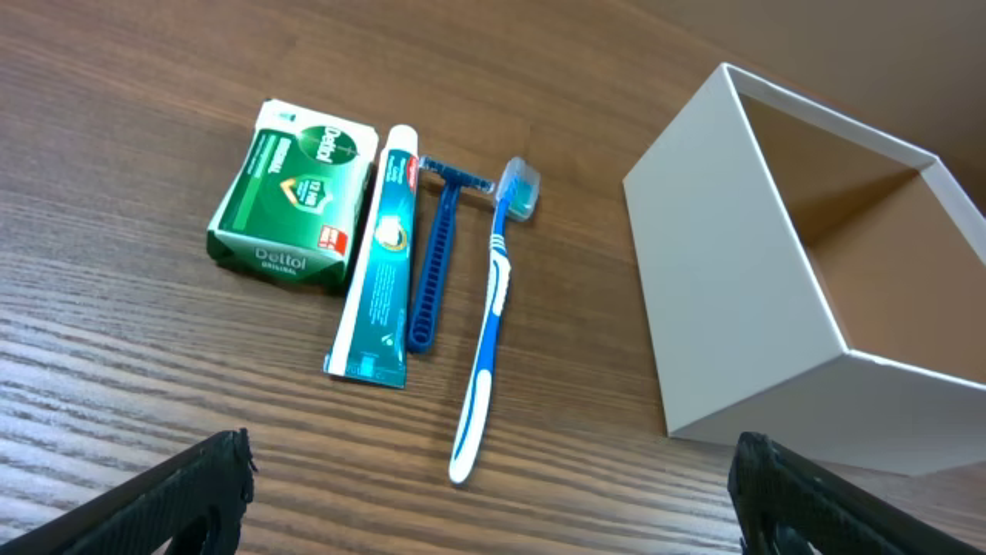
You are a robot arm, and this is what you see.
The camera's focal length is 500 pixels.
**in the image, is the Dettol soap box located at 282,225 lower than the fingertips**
no

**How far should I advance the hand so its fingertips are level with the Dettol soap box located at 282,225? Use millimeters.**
123 millimeters

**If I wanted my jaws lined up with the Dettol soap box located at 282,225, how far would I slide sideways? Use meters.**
0.087 meters to the left

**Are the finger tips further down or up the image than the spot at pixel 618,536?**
up

